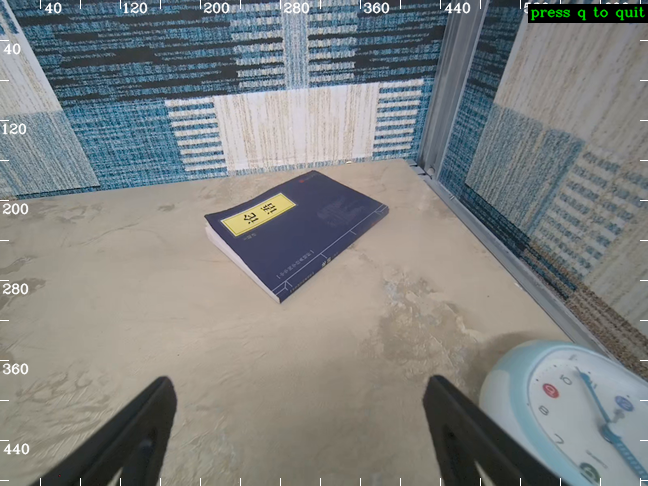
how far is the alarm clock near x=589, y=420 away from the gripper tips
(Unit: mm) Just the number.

181

